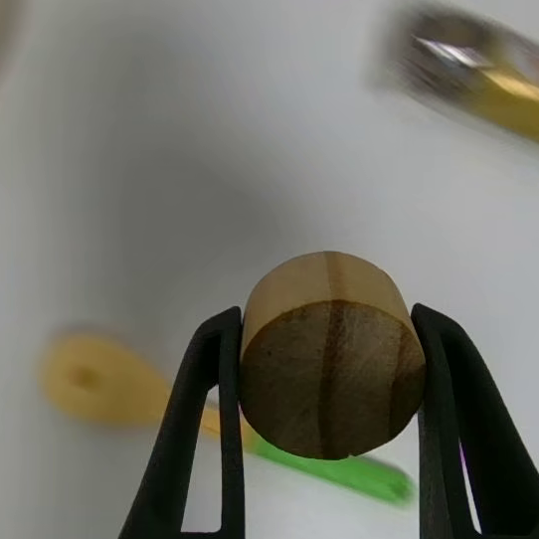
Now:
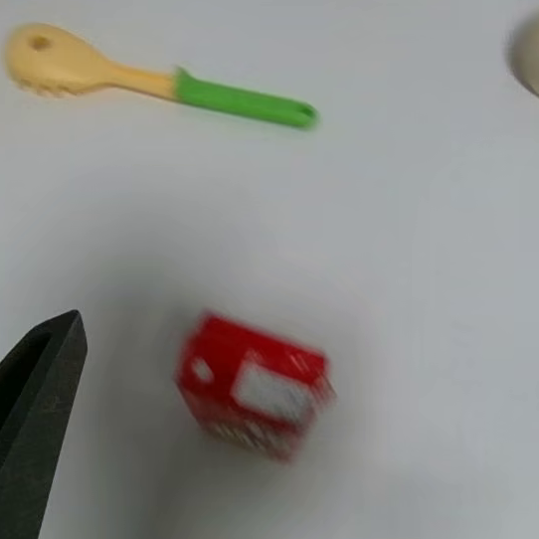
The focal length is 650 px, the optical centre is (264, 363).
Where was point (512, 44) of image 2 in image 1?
out of view
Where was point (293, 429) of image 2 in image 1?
out of view
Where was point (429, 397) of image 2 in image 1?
out of view
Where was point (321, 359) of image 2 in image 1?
out of view
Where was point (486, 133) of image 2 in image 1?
out of view
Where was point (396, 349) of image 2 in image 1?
out of view
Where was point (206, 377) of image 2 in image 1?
out of view
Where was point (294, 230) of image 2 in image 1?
out of view
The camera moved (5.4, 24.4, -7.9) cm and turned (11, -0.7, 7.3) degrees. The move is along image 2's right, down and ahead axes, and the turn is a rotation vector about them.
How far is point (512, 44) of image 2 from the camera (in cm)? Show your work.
Match in image 1: out of view, so can't triangulate
Depth by eye ~ 38.5 cm
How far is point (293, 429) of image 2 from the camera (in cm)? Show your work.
Match in image 1: out of view, so can't triangulate
Depth by eye ~ 23.0 cm
